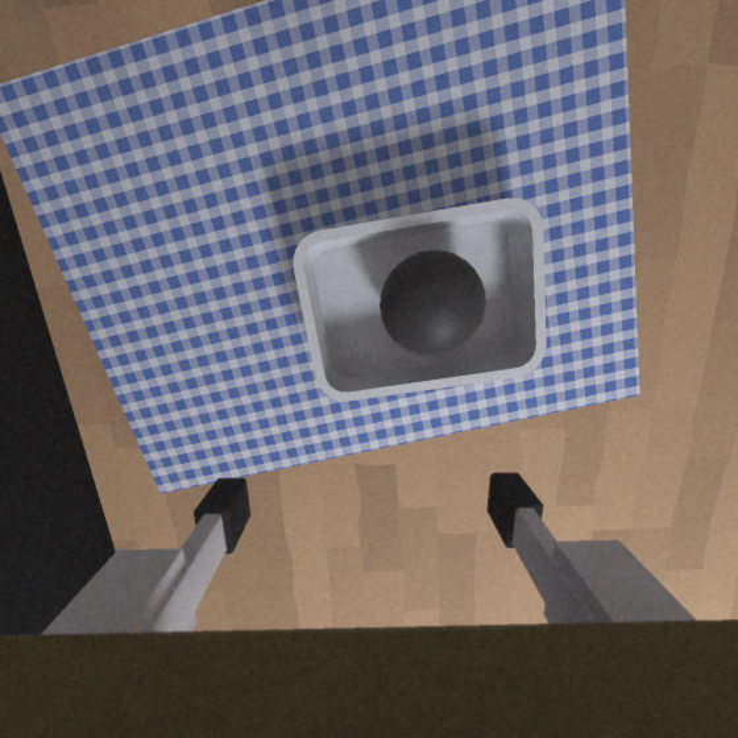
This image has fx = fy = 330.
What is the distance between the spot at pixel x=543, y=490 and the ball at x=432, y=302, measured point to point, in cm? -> 20.5
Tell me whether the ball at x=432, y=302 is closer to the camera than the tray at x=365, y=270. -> Yes
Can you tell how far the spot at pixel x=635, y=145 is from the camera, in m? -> 0.215
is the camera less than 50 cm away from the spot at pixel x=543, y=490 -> Yes
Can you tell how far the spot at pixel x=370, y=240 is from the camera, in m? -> 0.226
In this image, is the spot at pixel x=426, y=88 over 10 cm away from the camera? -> Yes
